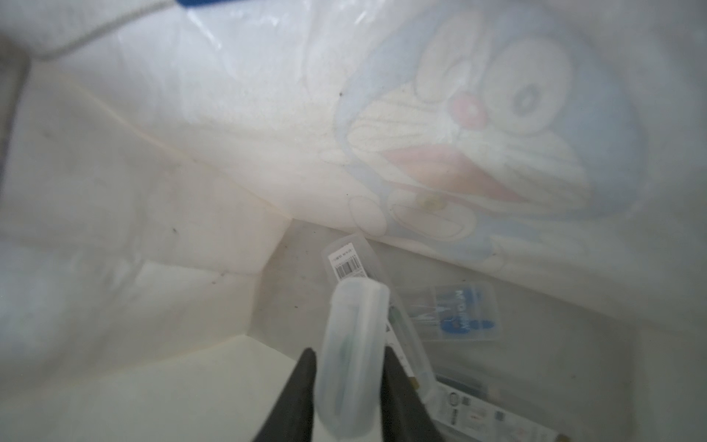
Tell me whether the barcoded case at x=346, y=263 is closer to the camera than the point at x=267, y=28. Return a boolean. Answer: False
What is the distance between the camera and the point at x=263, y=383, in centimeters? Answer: 19.7 cm.
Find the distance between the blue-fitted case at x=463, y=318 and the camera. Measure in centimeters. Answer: 20.4 cm.
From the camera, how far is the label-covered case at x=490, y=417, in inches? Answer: 6.8 in.
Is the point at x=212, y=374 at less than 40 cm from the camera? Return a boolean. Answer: True
